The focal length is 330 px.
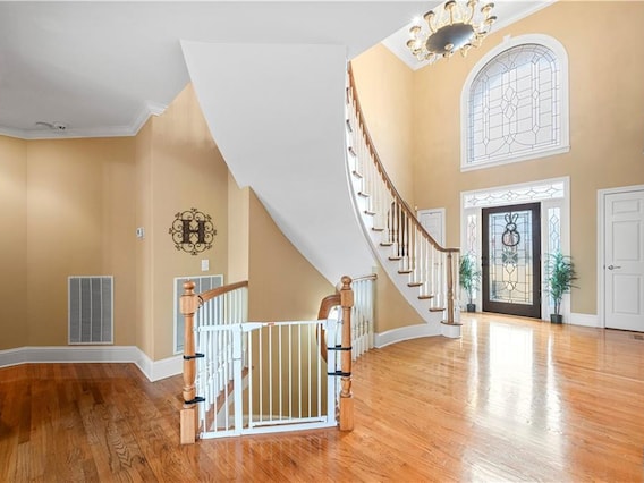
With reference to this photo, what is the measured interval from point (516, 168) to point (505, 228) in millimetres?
1098

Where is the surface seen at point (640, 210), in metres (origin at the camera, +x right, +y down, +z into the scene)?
(4.54, -0.45, 4.94)

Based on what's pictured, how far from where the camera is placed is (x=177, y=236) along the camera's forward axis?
11.8 feet

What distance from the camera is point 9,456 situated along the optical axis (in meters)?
2.00

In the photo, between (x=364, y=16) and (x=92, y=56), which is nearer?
(x=364, y=16)

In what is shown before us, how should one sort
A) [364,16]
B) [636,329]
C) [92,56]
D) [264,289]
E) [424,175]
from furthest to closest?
[424,175] > [636,329] > [264,289] > [92,56] > [364,16]

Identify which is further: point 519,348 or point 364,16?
point 519,348

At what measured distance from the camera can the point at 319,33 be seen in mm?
2112

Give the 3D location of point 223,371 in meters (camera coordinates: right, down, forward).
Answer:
(-0.86, 1.14, 2.87)

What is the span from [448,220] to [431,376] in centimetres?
444

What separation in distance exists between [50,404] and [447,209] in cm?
684

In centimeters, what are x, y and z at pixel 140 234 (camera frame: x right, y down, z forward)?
(-208, -9, 370)

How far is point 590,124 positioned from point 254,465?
6603mm

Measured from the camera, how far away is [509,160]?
6.21 metres

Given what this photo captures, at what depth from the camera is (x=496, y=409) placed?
2579 millimetres

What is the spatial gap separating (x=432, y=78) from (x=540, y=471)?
24.5ft

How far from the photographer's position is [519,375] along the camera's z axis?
3.24 m

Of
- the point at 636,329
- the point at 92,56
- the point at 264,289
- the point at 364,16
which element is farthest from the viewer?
the point at 636,329

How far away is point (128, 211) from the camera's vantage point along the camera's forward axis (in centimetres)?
388

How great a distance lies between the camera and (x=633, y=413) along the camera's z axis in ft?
8.27

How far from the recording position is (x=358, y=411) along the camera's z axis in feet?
8.40

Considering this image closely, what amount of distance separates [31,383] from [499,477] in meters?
3.99
